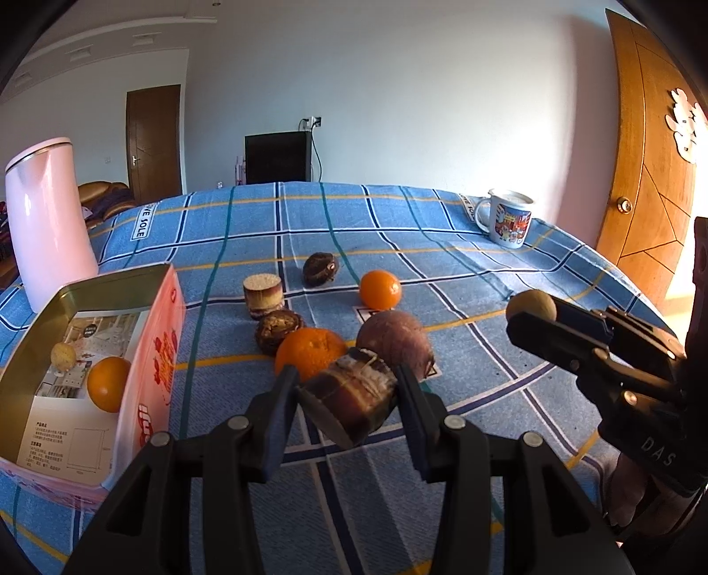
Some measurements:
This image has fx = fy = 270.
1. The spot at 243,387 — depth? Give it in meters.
0.158
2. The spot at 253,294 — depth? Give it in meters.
0.208
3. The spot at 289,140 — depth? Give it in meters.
1.485
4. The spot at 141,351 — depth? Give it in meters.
0.116
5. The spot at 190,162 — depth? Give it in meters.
3.112
